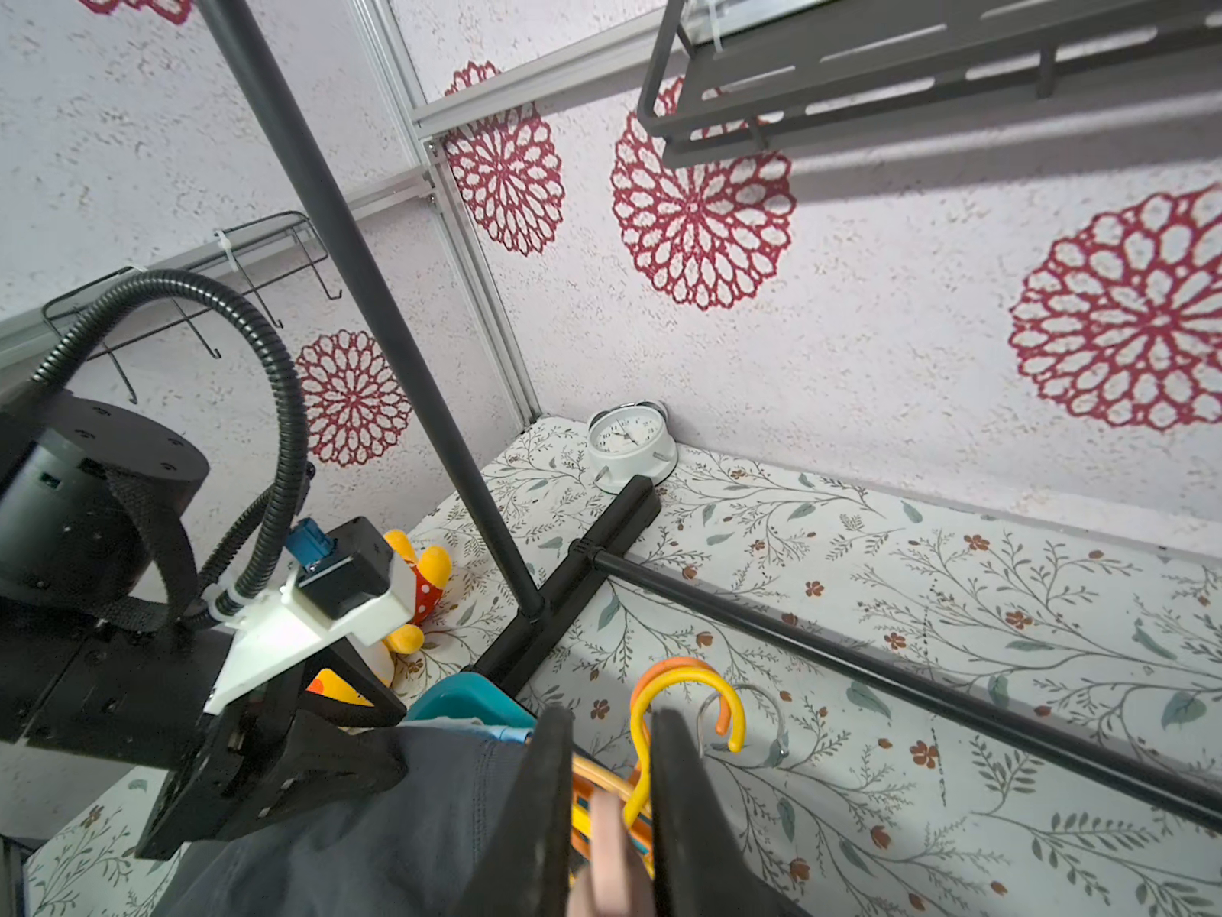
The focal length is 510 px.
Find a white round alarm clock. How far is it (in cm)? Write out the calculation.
Pixel: (631, 444)
Endpoints: (588, 457), (671, 436)
Span in pixels = √((671 - 588)² + (457 - 436)²) = 86 px
Physical span ≈ 10.7 cm
Distance from the camera = focal length × physical span / span in pixels = 510 × 10.7 / 86 = 63.5 cm
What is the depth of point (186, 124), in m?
0.516
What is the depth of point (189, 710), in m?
0.219
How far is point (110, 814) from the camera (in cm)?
48.1
